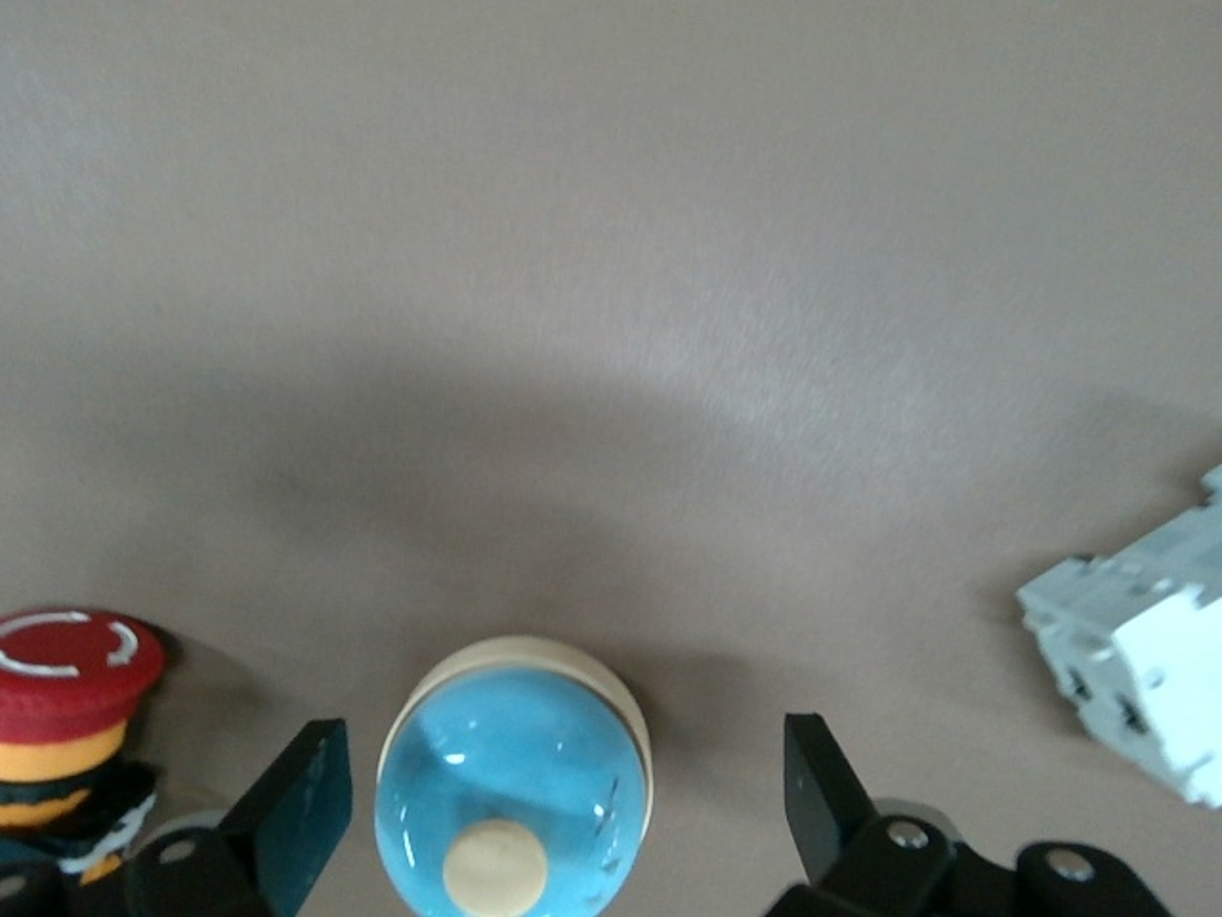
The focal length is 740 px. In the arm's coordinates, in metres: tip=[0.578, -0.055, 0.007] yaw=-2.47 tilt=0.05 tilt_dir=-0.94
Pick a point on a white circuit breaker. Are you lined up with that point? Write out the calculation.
White circuit breaker: pixel (1127, 625)
Where the gripper would land: (566, 730)
Gap right in the picture ≈ 0.111 m
Gap up in the picture ≈ 0.028 m
Picture right, in the arm's axes = (cos(yaw), sin(yaw)) = (cos(-2.47), sin(-2.47)) = (-0.783, -0.622)
Picture up, in the arm's axes = (-sin(yaw), cos(yaw)) = (0.622, -0.783)
Move = gap right * picture right + gap up * picture up = 0.111 * (-0.783, -0.622) + 0.028 * (0.622, -0.783) = (-0.069, -0.091) m
New position = tip + move = (0.578, -0.055) + (-0.069, -0.091) = (0.509, -0.146) m
Distance to move = sqrt((-0.069)^2 + (-0.091)^2) = 0.114 m
Lined up (within 0.02 m)? 0.114 >= 0.02, so no
